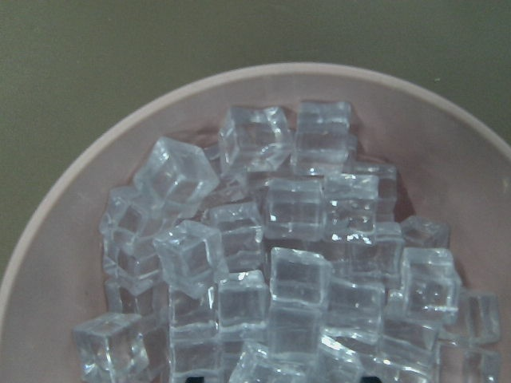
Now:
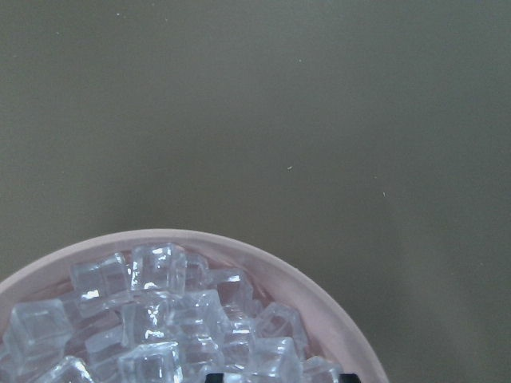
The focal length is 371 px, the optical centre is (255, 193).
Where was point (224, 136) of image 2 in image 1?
[372, 30]
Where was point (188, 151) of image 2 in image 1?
[328, 38]
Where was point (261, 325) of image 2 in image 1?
[405, 235]
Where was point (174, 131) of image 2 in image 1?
[317, 12]
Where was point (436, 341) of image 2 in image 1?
out of view
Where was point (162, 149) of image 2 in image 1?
[300, 30]
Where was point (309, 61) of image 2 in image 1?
out of view
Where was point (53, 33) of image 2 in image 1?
out of view
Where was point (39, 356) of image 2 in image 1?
[175, 203]
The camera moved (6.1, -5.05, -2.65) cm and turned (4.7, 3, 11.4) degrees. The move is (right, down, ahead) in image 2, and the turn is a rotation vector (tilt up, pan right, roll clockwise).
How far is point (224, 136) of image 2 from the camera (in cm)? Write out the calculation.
In image 1: (372, 30)
Lens distortion: small
With the camera's turn undone = (372, 30) rotated by (-4.7, -3, -11.4) degrees = (318, 50)
Disparity in x = 318 - 224 = 94 px
Pixels from centre = 318 - 255 = 63 px
Depth = (focal length * move right - pixels from centre * move ahead) / disparity = (371 * 6.1 - 63 * (-2.65)) / 94 = (2263.1 - (-166.95)) / 94 = 2430.05 / 94 = 25.9 cm
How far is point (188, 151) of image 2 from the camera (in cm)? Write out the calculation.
In image 1: (328, 38)
Lens distortion: small
With the camera's turn undone = (328, 38) rotated by (-4.7, -3, -11.4) degrees = (278, 64)
Disparity in x = 278 - 188 = 90 px
Pixels from centre = 278 - 255 = 23 px
Depth = (focal length * move right - pixels from centre * move ahead) / disparity = (371 * 6.1 - 23 * (-2.65)) / 90 = (2263.1 - (-60.95)) / 90 = 2324.05 / 90 = 25.8 cm
